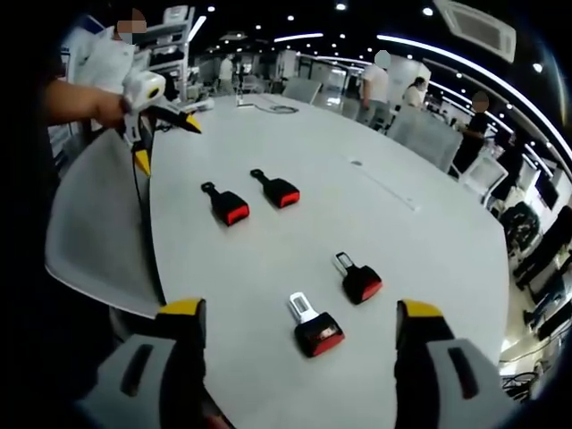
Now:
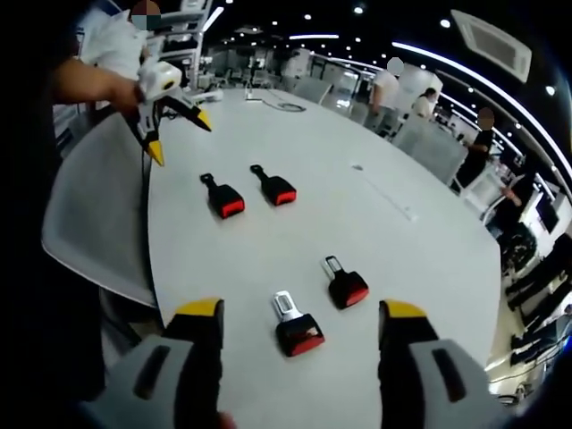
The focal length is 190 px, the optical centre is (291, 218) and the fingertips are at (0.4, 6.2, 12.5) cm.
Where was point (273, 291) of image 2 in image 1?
[287, 294]
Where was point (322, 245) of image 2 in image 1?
[329, 242]
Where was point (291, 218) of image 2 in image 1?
[297, 219]
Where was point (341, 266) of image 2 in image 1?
[353, 262]
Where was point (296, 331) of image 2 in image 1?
[315, 331]
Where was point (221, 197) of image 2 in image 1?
[224, 204]
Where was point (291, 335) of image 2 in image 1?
[311, 336]
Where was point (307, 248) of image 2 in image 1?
[316, 247]
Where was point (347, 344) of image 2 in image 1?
[366, 339]
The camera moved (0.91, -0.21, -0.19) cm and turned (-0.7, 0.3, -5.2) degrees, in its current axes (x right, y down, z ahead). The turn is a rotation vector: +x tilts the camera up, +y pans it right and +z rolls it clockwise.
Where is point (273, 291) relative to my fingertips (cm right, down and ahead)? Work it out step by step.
In image 1: (287, 294)
Lens distortion: small
With the camera's turn undone = (287, 294) rotated by (0.7, -0.3, 5.2) degrees = (279, 291)
Disparity in x = 279 - 273 = 6 px, too small to triangulate
Depth ≈ 25.3 cm
Right of the camera ≈ -2.6 cm
Down from the camera ≈ 10.3 cm
From the fingertips = (right, down, depth) - fingertips = (-2.6, 10.3, 25.3) - (0.4, 6.2, 12.5) = (-3.0, 4.1, 12.8) cm
Would the fingertips close on that exact spot? no
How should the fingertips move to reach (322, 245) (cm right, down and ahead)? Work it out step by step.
In image 1: (329, 242)
Lens distortion: small
With the camera's turn undone = (329, 242) rotated by (0.7, -0.3, 5.2) degrees = (326, 243)
Disparity in x = 326 - 322 = 4 px, too small to triangulate
Depth ≈ 32.9 cm
Right of the camera = (x - centre x) · depth / focal length = (322 - 291) · 32.9 / 190 = 5.4 cm
Down from the camera = (y - centre y) · depth / focal length = (245 - 218) · 32.9 / 190 = 4.7 cm
From the fingertips = (right, down, depth) - fingertips = (5.4, 4.7, 32.9) - (0.4, 6.2, 12.5) = (5.0, -1.5, 20.4) cm
Would the fingertips close on that exact spot? no
